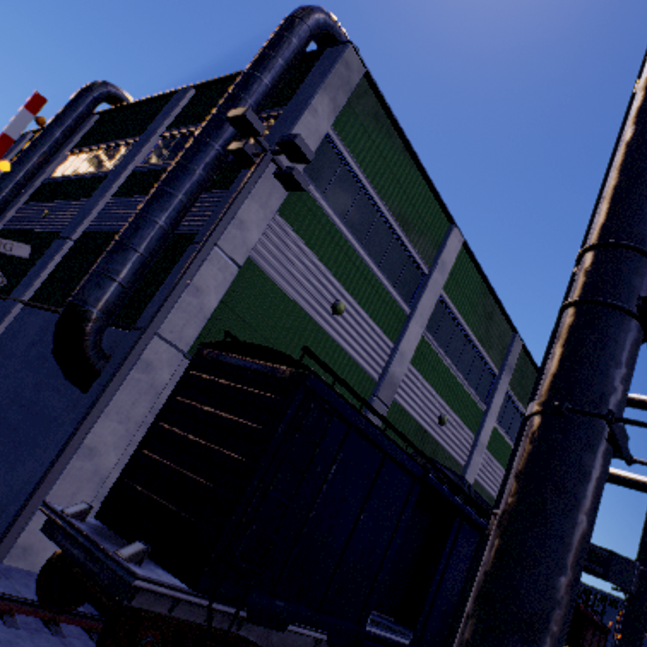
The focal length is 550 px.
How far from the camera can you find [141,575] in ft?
23.4

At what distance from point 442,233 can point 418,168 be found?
287cm

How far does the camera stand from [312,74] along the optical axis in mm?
15598

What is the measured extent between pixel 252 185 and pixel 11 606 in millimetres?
8851

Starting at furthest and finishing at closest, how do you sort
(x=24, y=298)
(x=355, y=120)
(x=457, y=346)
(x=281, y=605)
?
(x=457, y=346)
(x=24, y=298)
(x=355, y=120)
(x=281, y=605)

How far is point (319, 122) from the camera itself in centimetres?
1498

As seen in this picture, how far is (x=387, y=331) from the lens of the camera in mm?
18687

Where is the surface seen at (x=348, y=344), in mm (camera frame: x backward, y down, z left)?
(-17288, 630, -846)

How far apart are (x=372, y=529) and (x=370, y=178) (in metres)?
10.8

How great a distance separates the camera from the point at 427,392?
2095cm

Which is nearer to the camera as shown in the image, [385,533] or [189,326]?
[385,533]

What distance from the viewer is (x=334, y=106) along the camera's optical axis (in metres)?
15.3

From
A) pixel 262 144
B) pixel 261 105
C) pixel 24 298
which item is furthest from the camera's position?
pixel 24 298

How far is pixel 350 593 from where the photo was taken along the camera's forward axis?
10252 mm

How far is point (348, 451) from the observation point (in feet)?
32.0

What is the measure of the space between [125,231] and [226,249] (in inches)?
89.1

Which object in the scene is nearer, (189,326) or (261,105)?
(189,326)

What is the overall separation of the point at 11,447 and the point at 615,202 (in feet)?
45.6

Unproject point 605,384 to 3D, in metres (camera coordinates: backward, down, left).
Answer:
(-2.68, 0.30, -1.43)

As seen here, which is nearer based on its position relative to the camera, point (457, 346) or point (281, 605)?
point (281, 605)

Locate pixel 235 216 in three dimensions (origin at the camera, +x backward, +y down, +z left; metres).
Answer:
(-13.40, -2.63, 2.08)

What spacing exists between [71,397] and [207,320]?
346 cm

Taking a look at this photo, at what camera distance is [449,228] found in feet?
67.9
